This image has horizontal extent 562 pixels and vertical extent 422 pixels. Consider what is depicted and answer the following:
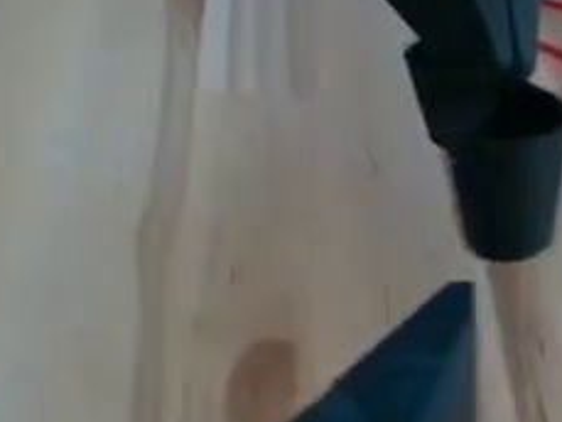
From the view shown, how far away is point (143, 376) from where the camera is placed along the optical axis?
0.691 feet

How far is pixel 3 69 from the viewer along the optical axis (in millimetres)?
277

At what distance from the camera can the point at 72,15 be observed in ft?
0.975

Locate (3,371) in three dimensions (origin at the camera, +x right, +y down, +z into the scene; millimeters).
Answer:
(-62, 37, 210)

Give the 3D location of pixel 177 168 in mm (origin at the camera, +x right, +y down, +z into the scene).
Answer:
(-29, -13, 255)

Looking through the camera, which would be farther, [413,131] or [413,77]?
[413,131]

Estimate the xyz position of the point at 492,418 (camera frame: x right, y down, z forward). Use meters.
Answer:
(0.055, 0.055, 0.205)

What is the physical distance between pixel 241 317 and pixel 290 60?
0.354 feet

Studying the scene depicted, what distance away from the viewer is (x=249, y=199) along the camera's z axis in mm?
248

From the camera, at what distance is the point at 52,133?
0.261 m

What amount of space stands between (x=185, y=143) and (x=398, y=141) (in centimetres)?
6.8

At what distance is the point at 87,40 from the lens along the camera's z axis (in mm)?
289

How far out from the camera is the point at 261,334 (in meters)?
0.219

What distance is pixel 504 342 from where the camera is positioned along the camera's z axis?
22.0cm

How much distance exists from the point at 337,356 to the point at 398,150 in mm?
81

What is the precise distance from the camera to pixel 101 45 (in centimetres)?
28.8

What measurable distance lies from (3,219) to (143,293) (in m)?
0.044

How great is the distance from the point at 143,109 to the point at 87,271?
63 mm
